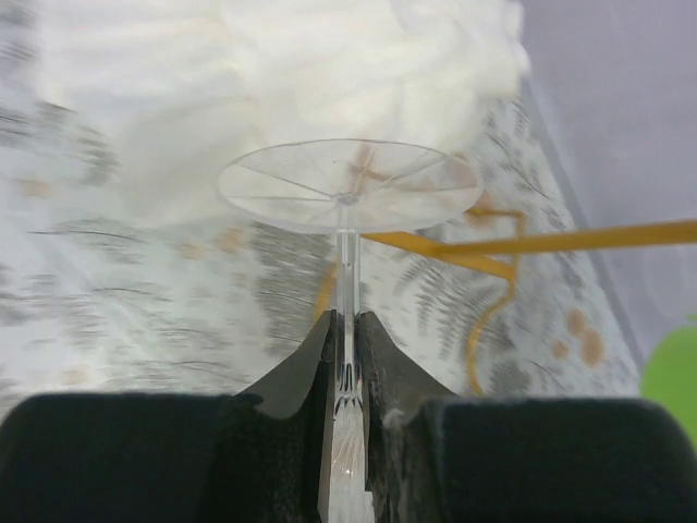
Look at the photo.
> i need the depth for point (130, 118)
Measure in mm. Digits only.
204
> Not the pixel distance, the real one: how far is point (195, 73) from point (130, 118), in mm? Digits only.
47
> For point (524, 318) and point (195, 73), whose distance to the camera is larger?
point (524, 318)
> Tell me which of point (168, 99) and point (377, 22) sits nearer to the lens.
point (168, 99)
